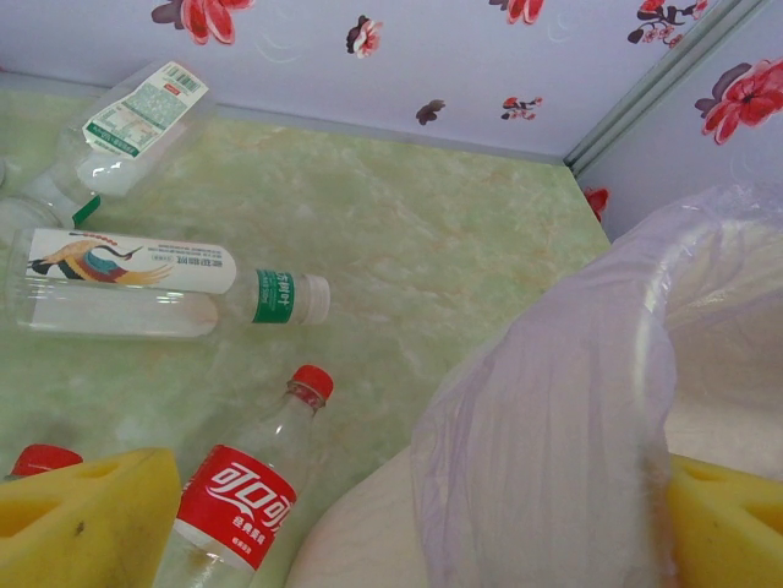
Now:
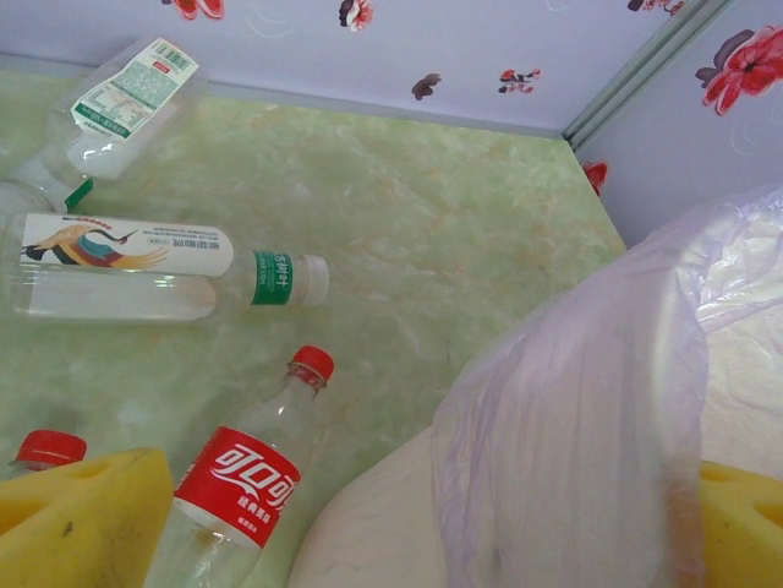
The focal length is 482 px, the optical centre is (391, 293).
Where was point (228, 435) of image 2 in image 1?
[225, 453]
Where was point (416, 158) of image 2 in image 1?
[419, 181]
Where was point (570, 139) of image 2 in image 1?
[572, 165]
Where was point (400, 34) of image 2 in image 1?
[405, 62]
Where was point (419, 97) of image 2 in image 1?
[422, 122]
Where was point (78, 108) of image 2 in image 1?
[90, 127]
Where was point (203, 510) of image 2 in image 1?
[198, 529]
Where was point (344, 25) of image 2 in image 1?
[351, 51]
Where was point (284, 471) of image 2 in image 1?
[280, 491]
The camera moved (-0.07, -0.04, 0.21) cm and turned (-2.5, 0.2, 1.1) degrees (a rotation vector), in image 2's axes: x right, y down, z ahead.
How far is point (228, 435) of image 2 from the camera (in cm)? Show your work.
Match in image 1: (225, 453)
Lens distortion: small
With the camera's turn undone = (225, 453) rotated by (2.5, -0.2, -1.1) degrees = (228, 433)
Disparity in y = 433 - 435 = -2 px, too small to triangulate
Estimated depth ≈ 28.7 cm
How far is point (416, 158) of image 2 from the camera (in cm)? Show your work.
Match in image 1: (419, 181)
Lens distortion: small
With the camera's turn undone = (419, 181) rotated by (2.5, -0.2, -1.1) degrees = (415, 158)
Disparity in x = 415 - 416 = -1 px, too small to triangulate
Estimated depth ≈ 56.6 cm
